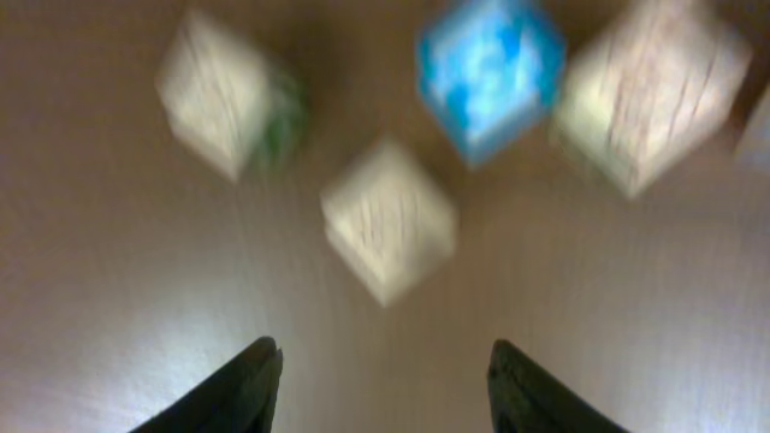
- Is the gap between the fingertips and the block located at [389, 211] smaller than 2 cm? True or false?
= False
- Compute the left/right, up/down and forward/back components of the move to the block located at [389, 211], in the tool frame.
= 0.2 cm to the right, 2.4 cm up, 3.5 cm forward
